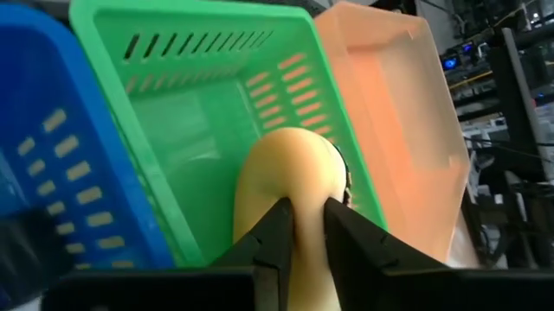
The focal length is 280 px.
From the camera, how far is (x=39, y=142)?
0.081 metres

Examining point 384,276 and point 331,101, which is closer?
point 384,276

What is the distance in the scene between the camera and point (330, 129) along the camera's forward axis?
0.501 feet

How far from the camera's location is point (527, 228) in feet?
1.682

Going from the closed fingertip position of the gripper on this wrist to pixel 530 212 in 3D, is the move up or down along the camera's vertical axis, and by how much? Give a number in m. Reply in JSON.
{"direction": "down", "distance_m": 0.081}

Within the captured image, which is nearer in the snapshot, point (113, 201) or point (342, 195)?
point (113, 201)

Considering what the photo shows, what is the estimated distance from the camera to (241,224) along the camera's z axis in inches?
5.13

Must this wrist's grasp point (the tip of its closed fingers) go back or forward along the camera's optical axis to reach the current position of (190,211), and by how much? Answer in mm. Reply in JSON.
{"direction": "forward", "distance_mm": 22}

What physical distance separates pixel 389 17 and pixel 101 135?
0.230 meters

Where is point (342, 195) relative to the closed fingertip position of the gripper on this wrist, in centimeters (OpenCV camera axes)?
(1.5, -0.4, 0.2)

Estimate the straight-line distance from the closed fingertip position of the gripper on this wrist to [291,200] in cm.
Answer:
1.1

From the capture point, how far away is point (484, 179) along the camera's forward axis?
0.649 m

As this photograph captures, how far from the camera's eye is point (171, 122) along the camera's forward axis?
0.437 feet

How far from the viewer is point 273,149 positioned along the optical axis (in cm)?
11.7

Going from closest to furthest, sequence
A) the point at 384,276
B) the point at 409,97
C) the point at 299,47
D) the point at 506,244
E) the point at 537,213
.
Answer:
the point at 384,276, the point at 299,47, the point at 409,97, the point at 537,213, the point at 506,244

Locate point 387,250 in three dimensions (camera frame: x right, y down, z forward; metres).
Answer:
(0.025, 0.021, 0.065)

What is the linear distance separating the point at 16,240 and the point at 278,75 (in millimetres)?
130

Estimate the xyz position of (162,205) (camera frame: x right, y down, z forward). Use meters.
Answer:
(-0.029, 0.012, 0.070)

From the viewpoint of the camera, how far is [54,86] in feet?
0.218

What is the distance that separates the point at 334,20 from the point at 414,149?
0.281 meters

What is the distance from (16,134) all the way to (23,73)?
27 millimetres

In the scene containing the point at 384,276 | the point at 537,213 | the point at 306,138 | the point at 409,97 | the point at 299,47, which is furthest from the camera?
the point at 537,213

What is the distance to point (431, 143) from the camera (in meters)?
0.360

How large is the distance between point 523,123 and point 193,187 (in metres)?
0.983

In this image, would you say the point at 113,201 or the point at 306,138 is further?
the point at 306,138

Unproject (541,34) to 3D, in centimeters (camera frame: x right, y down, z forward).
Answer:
(77.6, -37.0, 82.5)

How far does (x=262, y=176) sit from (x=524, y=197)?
0.615 metres
